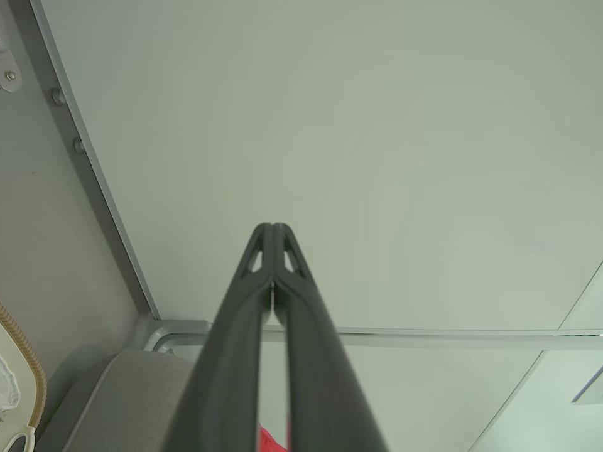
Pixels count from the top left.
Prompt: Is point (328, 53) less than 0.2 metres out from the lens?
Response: No

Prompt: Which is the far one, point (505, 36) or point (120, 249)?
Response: I think point (120, 249).

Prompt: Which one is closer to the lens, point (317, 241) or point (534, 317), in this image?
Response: Point (317, 241) is closest.

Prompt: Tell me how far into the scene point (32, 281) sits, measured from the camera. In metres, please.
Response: It's 0.506 metres away.

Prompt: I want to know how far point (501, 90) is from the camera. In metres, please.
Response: Estimated at 0.510 metres.

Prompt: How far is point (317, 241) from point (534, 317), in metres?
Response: I get 0.584 metres.

